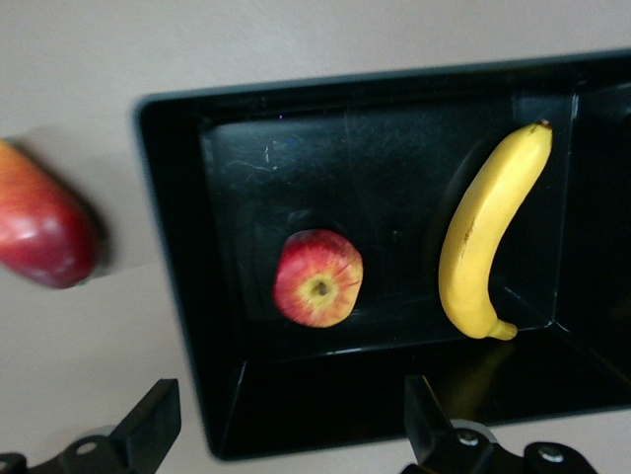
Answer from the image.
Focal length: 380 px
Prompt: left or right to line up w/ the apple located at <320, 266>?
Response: Hmm, right.

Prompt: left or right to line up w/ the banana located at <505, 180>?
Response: Hmm, right.

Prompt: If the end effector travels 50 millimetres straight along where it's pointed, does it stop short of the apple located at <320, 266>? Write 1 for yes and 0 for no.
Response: 1

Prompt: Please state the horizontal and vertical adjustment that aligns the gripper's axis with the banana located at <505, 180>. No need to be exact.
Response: It's 6 inches right and 4 inches up in the gripper's frame.

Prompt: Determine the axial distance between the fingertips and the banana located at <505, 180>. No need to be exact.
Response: Estimated 5 inches.

